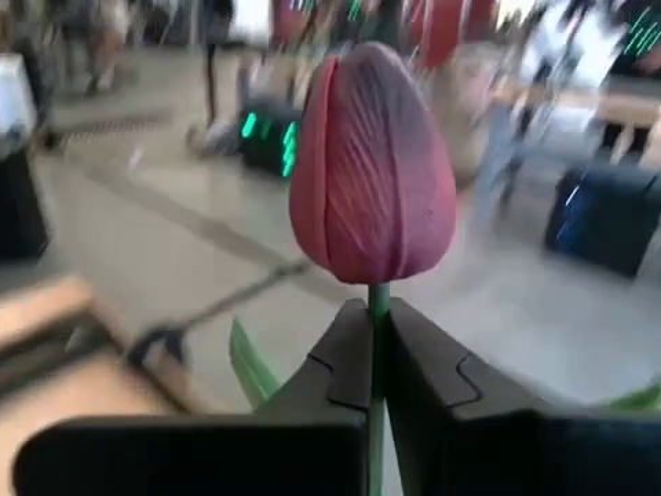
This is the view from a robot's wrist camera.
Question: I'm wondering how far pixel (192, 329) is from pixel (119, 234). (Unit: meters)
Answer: 1.08 metres.

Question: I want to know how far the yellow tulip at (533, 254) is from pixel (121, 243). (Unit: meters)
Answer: Not found.

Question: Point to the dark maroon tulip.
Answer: (372, 166)

